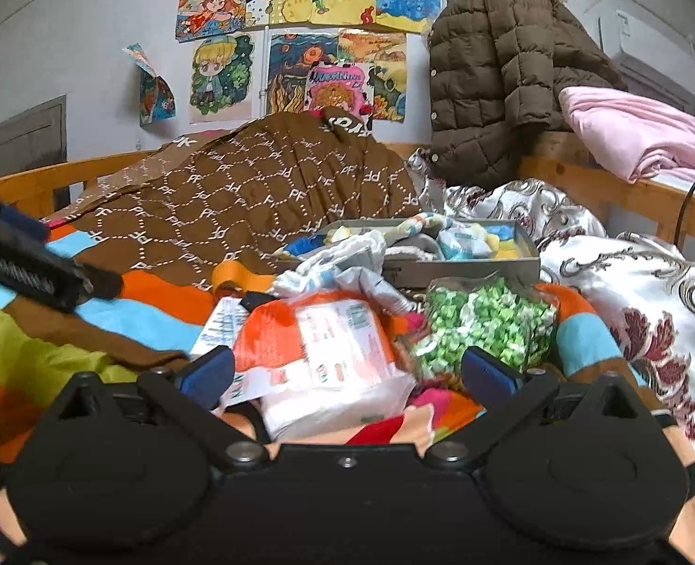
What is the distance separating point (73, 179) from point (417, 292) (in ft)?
2.608

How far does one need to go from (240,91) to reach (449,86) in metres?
0.738

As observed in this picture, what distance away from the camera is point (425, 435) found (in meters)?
0.217

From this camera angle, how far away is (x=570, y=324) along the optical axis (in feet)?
0.814

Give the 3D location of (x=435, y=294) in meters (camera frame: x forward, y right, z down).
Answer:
(0.323, 0.084, 0.011)

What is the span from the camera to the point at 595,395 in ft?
0.227

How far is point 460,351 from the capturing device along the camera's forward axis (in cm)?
27.2

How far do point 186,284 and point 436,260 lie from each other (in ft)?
1.031

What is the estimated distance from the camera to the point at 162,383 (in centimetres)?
7.8

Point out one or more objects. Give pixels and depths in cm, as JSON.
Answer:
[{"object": "floral cover", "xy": [641, 303], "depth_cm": 22.8}, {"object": "orange tissue pack", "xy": [324, 350], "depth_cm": 25.7}, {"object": "grey tray", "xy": [469, 267], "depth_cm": 36.0}]

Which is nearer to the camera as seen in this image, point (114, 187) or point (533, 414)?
point (533, 414)

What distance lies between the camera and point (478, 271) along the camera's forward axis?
356 mm

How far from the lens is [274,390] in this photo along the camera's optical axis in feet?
0.701

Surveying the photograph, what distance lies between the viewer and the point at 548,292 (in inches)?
11.42

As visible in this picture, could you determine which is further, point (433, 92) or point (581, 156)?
point (433, 92)

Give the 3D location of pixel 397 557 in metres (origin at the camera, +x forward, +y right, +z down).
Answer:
(0.035, 0.006, 0.036)

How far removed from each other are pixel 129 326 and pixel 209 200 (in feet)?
1.212

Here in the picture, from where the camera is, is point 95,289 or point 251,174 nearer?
point 95,289
